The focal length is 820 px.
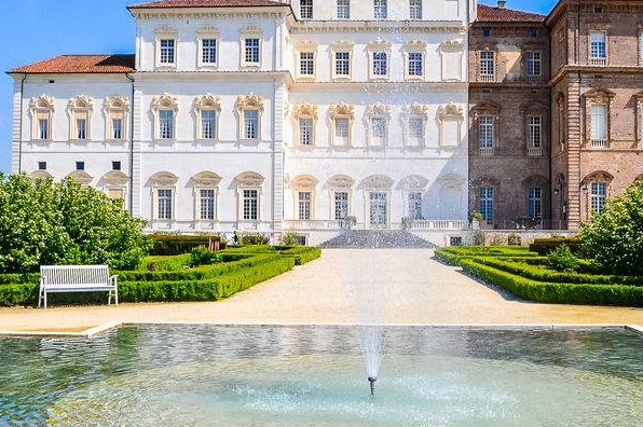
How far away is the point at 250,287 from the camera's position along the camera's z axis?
18.0 metres

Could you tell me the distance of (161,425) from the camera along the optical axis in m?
6.35

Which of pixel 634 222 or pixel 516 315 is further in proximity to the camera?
pixel 634 222

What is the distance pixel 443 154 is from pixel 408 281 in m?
22.8

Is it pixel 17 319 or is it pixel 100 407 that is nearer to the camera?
pixel 100 407

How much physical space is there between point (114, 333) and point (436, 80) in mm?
32933

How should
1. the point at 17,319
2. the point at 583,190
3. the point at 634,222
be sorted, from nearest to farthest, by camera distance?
the point at 17,319 < the point at 634,222 < the point at 583,190

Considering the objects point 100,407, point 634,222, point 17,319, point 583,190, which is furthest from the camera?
point 583,190

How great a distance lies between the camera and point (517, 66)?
41748 mm

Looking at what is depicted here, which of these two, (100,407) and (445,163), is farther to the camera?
(445,163)

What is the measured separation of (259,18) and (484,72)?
38.7 ft

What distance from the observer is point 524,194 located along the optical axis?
41.5 metres

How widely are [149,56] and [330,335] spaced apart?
3299 cm

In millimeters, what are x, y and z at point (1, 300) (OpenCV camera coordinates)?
(-5383, 1449, 14507)

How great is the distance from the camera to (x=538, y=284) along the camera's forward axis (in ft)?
48.9

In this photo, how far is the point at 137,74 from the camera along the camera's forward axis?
135 ft

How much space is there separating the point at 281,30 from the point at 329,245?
10.9 metres

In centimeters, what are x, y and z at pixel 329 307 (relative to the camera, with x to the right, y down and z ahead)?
(15, 165, 1455)

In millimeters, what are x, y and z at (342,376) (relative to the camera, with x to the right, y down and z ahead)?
(215, 1604, 8208)

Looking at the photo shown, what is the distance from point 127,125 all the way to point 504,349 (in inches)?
1369

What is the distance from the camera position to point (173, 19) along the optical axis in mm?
40926

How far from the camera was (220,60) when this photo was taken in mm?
40783

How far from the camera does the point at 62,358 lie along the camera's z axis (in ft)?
30.2
